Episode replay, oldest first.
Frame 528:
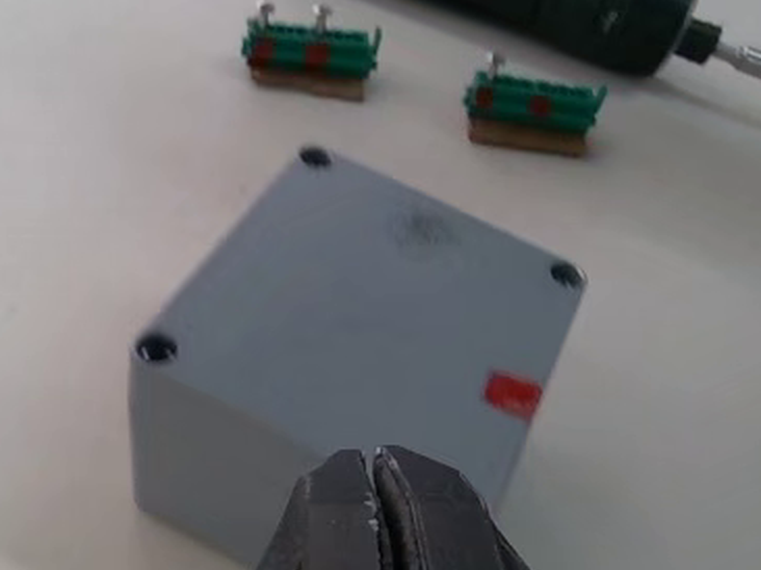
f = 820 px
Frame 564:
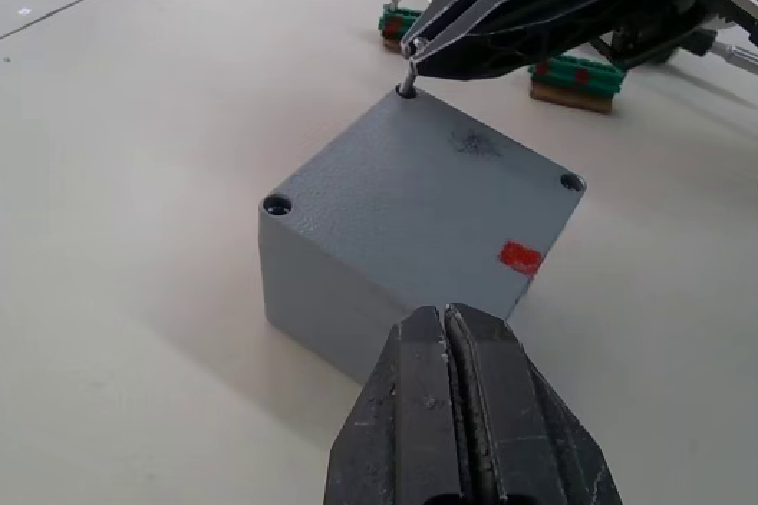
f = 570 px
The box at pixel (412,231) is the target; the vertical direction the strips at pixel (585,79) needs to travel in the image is down.
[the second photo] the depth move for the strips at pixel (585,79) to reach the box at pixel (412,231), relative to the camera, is closer
